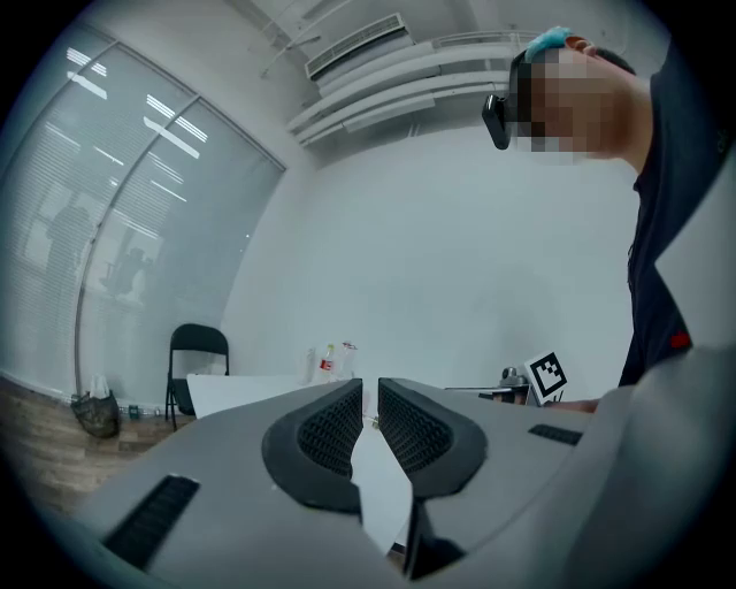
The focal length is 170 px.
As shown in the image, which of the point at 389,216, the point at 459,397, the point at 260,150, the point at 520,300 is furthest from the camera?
the point at 260,150

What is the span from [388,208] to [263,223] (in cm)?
114.5

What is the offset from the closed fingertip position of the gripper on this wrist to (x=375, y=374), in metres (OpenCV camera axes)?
(0.020, 0.303, 0.613)

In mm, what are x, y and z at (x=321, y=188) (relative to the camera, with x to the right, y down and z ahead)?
(-471, -1046, 1526)

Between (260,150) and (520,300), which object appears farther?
(260,150)

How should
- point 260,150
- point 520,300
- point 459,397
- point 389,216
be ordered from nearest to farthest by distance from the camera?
1. point 459,397
2. point 520,300
3. point 389,216
4. point 260,150

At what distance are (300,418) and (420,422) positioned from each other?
0.176 ft

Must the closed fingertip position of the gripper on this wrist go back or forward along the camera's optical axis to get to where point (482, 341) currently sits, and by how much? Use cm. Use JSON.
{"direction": "forward", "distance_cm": 45.3}

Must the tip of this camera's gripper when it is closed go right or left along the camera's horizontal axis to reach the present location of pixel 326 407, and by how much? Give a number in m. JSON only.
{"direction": "left", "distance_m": 0.029}

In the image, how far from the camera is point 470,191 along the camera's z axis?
75.9 centimetres

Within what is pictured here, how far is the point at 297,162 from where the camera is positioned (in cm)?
151.9

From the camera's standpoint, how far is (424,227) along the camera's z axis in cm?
82.9

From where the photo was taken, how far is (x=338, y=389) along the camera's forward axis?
9.5 cm

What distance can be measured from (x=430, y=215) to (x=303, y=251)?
0.951 metres

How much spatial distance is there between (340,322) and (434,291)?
0.490 meters

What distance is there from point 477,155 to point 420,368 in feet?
4.110

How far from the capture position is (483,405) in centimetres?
6.2

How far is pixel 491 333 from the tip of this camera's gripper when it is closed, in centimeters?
63.5

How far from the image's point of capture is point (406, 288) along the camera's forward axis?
0.777 metres

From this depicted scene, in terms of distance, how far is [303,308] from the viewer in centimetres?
107.5

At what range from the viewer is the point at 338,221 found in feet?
3.883

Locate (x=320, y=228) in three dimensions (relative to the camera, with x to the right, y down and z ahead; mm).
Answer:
(-379, -509, 1273)

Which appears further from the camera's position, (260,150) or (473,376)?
(260,150)

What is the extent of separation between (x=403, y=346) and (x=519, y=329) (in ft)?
1.499

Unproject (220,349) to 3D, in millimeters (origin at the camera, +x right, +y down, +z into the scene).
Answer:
(-1165, 435, 1077)

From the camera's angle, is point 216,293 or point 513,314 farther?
point 216,293

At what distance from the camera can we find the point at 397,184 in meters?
1.025
